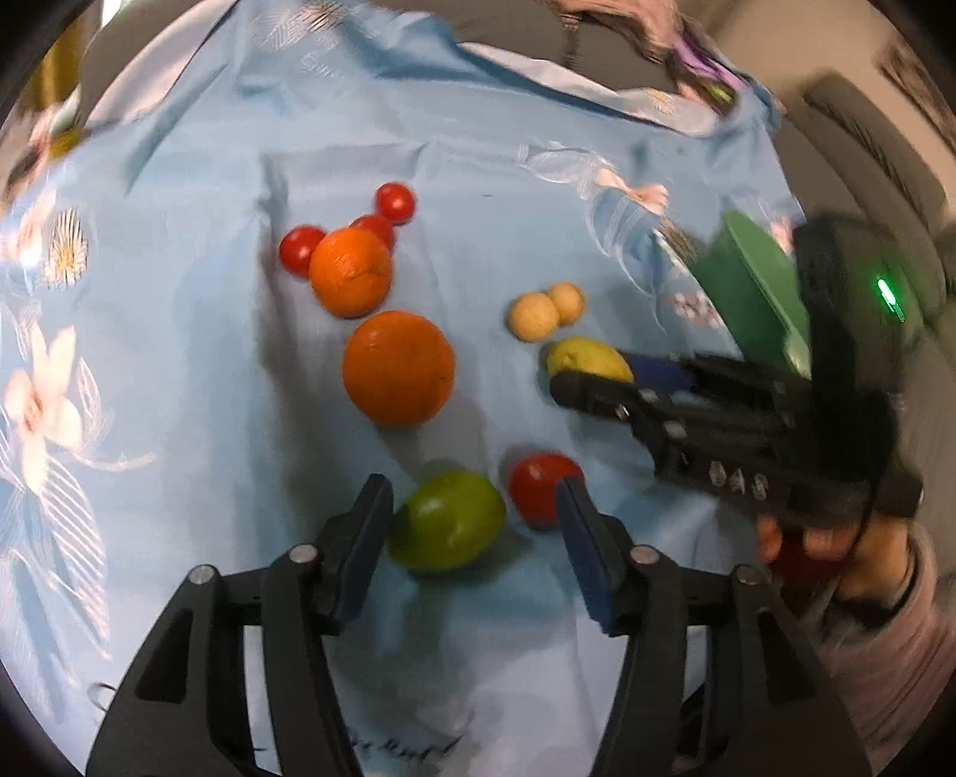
Find the depth of the green fruit at [449, 522]. Answer in inches. -> approximately 4 in
Quick one: is the orange fruit at [400, 360] under 2.4 in wide? (yes/no) -> yes
How far is the orange fruit at [400, 360] from where the picture was taken, in inches? -> approximately 5 in
